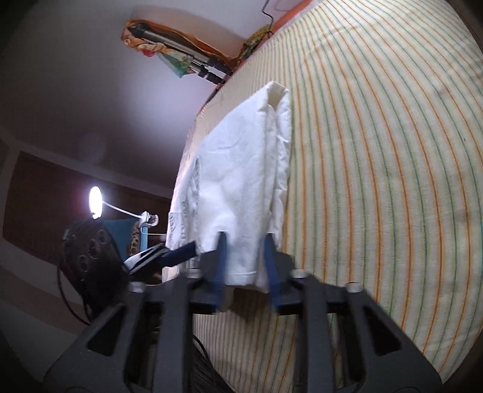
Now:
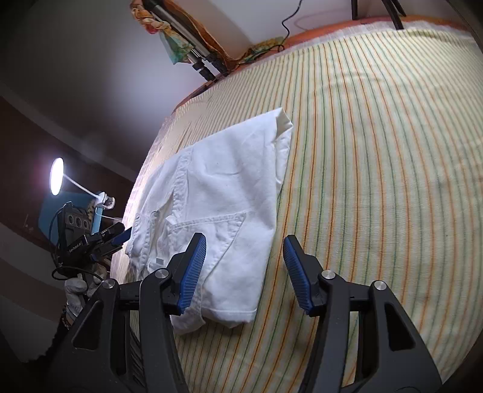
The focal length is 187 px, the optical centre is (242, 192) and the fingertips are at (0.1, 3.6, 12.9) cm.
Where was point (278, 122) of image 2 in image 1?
[271, 92]
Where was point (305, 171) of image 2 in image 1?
[310, 124]
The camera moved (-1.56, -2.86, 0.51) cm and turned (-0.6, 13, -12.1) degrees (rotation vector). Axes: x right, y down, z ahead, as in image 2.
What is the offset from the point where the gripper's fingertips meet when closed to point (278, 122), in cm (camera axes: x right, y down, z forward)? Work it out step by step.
Same point in image 1: (271, 92)
Lens distortion: too large to triangulate
Estimated depth ≈ 16.1 cm
Right of the camera ≈ 3.3 cm
Down from the camera ≈ -6.3 cm
Offset = (right, down, depth) − fingertips = (3.3, -6.3, 16.1) − (0.1, 3.6, 12.9) = (3.2, -9.9, 3.2) cm
Between the fingers? no
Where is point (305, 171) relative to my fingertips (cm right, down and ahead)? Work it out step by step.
Same point in image 1: (310, 124)
Lens distortion: too large to triangulate
Estimated depth ≈ 14.0 cm
Right of the camera ≈ 4.9 cm
Down from the camera ≈ -1.6 cm
Offset = (right, down, depth) − fingertips = (4.9, -1.6, 14.0) − (0.1, 3.6, 12.9) = (4.8, -5.2, 1.1) cm
Between the fingers? no
